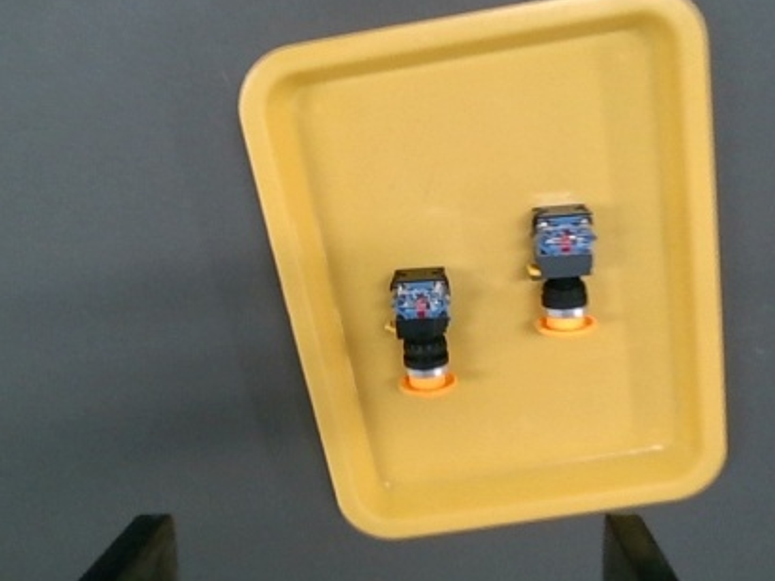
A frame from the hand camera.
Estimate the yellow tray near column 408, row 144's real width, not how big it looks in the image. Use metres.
0.269 metres.
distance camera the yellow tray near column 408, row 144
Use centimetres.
45.2 centimetres.
